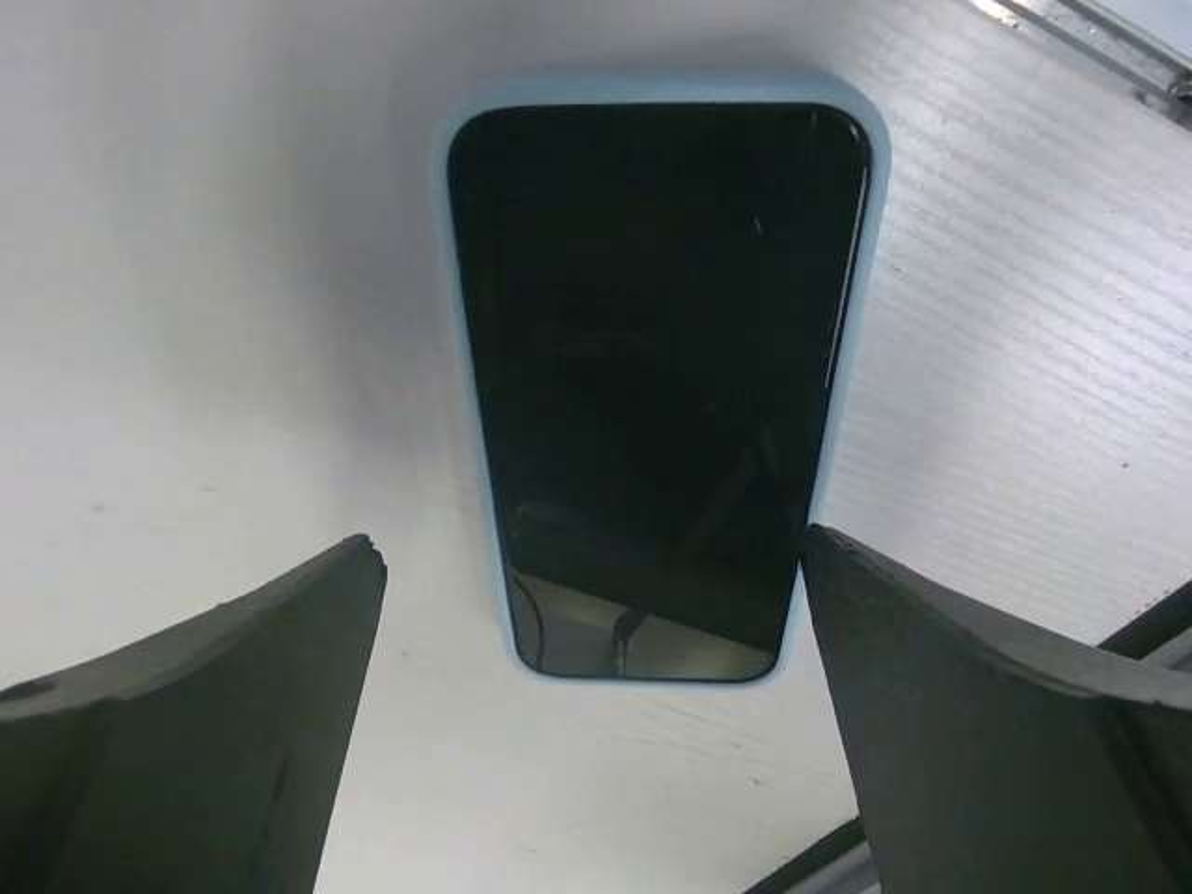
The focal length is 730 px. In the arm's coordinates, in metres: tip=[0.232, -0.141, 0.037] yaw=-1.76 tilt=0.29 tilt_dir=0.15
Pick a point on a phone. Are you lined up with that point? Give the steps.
Phone: pixel (662, 382)
Going straight down, the gripper lands at: (597, 503)
Offset right in the picture ≈ 0.013 m
Offset up in the picture ≈ 0.031 m
Picture right, in the arm's axes = (cos(yaw), sin(yaw)) = (cos(-1.76), sin(-1.76)) = (-0.188, -0.982)
Picture up, in the arm's axes = (-sin(yaw), cos(yaw)) = (0.982, -0.188)
Move = offset right × picture right + offset up × picture up = 0.013 × (-0.188, -0.982) + 0.031 × (0.982, -0.188) = (0.028, -0.019) m
Goal = tip + move = (0.232, -0.141) + (0.028, -0.019) = (0.260, -0.160) m
Length of the move = √(0.028² + (-0.019)²) = 0.034 m
Lined up (within 0.02 m)? 0.034 ≥ 0.02, so no
